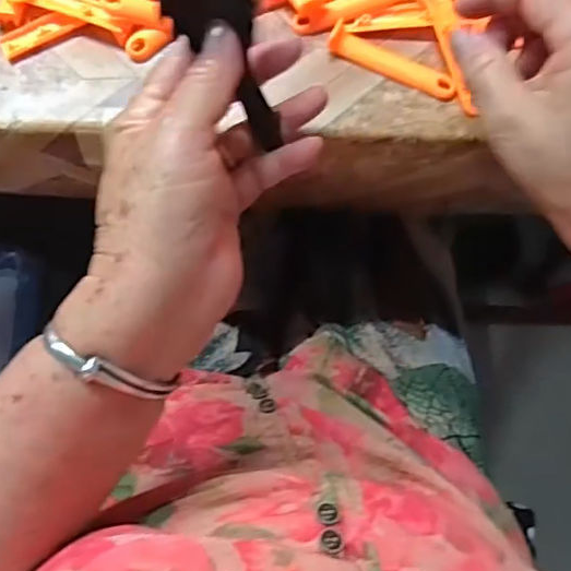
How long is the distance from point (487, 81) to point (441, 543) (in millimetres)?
212

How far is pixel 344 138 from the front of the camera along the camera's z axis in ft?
1.131

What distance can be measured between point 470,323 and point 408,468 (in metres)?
0.808

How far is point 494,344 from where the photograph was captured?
1.093 m

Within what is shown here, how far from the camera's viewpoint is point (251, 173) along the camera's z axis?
0.304m

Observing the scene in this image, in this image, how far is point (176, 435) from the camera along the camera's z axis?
0.369 metres

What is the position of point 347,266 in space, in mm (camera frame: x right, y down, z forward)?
(49, -15, 487)

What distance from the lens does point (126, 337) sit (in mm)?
235

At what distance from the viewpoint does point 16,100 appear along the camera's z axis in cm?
34.0

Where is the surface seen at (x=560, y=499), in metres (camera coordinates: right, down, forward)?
(0.462, 0.360, 1.034)

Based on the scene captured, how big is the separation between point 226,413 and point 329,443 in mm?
65

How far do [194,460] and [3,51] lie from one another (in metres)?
0.260

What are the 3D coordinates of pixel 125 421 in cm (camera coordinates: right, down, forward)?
(-6.5, 5.5, 24.8)

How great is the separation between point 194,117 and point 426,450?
0.279m

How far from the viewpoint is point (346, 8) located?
1.146ft

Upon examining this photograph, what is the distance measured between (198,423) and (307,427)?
0.217 feet

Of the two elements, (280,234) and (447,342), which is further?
(280,234)

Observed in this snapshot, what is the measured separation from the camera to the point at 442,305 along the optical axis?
0.481m

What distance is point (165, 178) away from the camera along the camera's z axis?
23.0 cm
